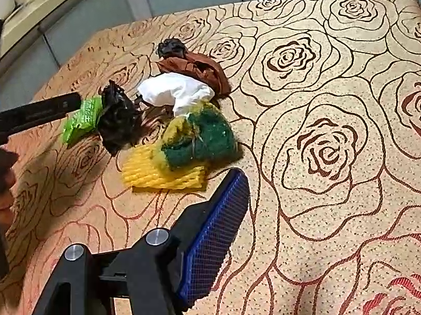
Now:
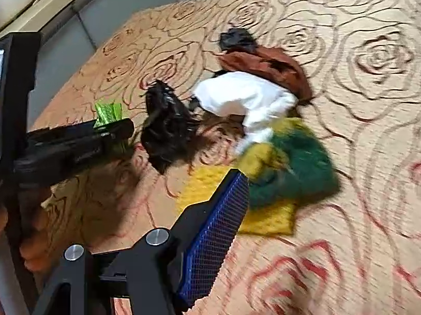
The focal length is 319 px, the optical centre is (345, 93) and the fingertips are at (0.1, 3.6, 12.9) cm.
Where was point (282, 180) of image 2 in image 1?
[194, 145]
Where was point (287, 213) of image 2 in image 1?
[200, 172]
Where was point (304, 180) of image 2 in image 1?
[211, 146]
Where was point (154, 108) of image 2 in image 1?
[108, 103]
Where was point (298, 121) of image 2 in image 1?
[210, 104]
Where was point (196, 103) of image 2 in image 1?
[140, 99]
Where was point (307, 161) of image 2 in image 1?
[214, 132]
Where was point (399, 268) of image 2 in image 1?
[280, 212]
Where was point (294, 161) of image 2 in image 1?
[204, 132]
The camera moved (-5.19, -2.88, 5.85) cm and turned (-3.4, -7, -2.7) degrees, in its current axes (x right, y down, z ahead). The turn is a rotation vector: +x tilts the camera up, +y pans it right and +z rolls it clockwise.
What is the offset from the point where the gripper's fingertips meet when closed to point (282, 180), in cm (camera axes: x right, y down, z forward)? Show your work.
In image 1: (194, 145)
Lens distortion: large, but it mostly cancels out here
Without the rotation = (194, 145) rotated by (3.4, 7, 2.7) degrees = (238, 118)
Shift in y = 118 - 180 = -62 px
Pixels from centre = 118 - 93 = 25 px
Depth = (focal length * move down - pixels from centre * move ahead) / shift = (319 * (-2.88) - 25 * 5.85) / (-62) = (-918.72 - 146.25) / (-62) = -1064.97 / (-62) = 17.2 cm
Right of the camera: about -3.5 cm
Down from the camera: about 4.9 cm
Offset = (right, down, depth) - fingertips = (-3.5, 4.9, 17.2) - (0.1, 3.6, 12.9) = (-3.6, 1.3, 4.3) cm
Between the fingers? no
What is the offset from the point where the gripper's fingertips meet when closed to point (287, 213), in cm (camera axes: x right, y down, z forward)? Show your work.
In image 1: (200, 172)
Lens distortion: large, but it mostly cancels out here
Without the rotation = (200, 172) rotated by (3.4, 7, 2.7) degrees = (243, 143)
Shift in y = 143 - 213 = -70 px
Pixels from centre = 143 - 93 = 50 px
Depth = (focal length * move down - pixels from centre * move ahead) / shift = (319 * (-2.88) - 50 * 5.85) / (-70) = (-918.72 - 292.5) / (-70) = -1211.22 / (-70) = 17.3 cm
Right of the camera: about -3.4 cm
Down from the camera: about 7.0 cm
Offset = (right, down, depth) - fingertips = (-3.4, 7.0, 17.3) - (0.1, 3.6, 12.9) = (-3.5, 3.4, 4.4) cm
Between the fingers? no
